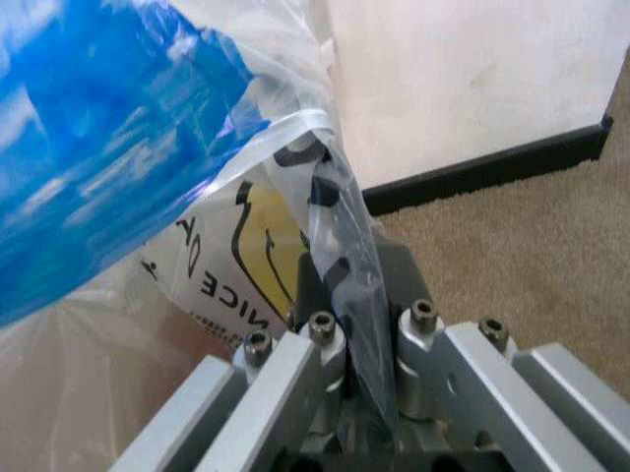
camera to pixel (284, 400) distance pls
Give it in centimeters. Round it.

Depth: 7 cm.

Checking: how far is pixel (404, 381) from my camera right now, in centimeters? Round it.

Depth: 9 cm.

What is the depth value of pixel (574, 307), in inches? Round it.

Close to 17 in.

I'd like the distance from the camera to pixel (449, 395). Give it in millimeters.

Approximately 80 mm.

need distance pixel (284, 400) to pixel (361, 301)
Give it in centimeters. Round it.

I get 4 cm.

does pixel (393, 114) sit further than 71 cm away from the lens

Nope

